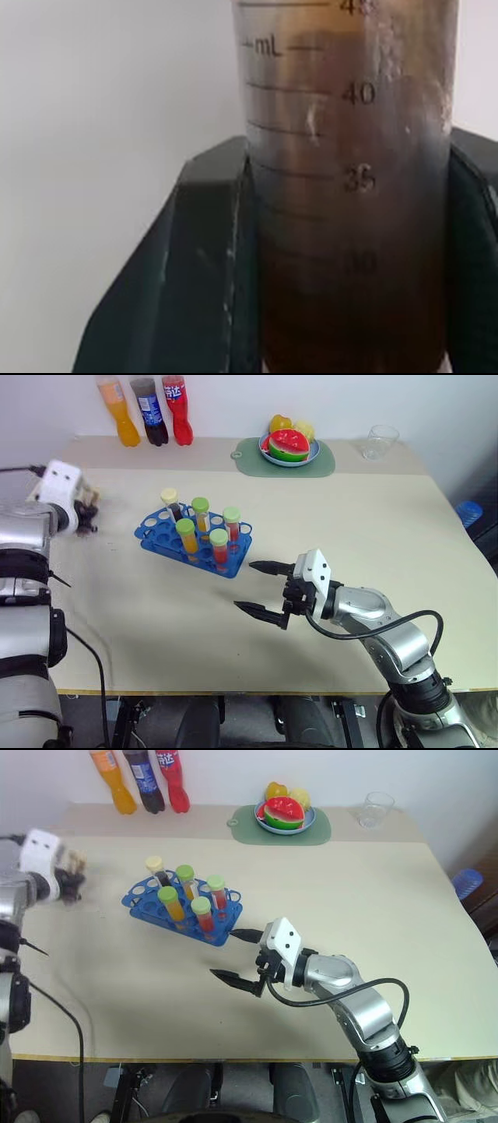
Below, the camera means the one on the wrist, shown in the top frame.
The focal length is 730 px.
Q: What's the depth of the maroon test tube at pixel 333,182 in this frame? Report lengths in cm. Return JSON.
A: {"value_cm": 7.7}
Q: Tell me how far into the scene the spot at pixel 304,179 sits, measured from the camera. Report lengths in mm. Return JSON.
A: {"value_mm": 78}
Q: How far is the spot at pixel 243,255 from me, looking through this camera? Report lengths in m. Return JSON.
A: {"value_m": 0.074}
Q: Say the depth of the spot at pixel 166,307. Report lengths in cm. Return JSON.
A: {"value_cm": 6.7}
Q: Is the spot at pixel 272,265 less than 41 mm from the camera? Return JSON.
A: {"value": false}
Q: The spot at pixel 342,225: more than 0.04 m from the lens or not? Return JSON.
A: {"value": true}
